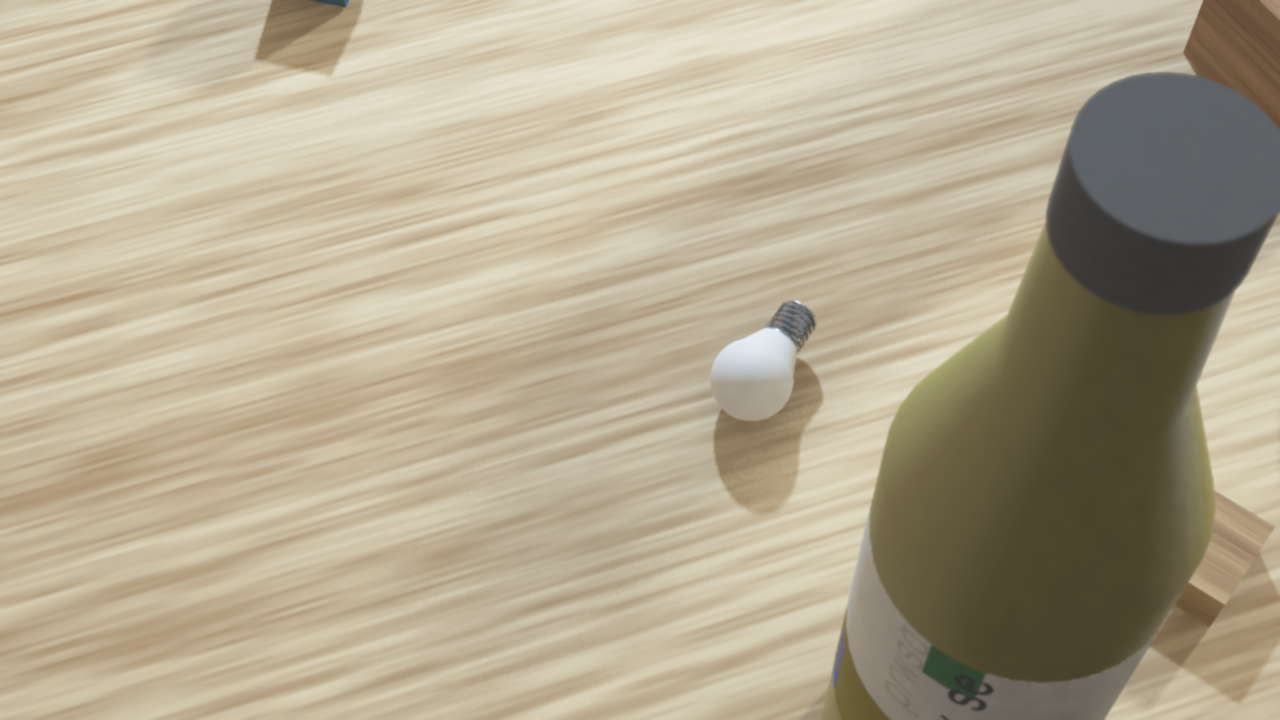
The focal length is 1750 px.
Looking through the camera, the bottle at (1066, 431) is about 274 mm away.
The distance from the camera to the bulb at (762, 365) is 467 mm.
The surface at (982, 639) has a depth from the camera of 311 mm.
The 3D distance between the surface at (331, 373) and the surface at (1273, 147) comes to 309 mm.
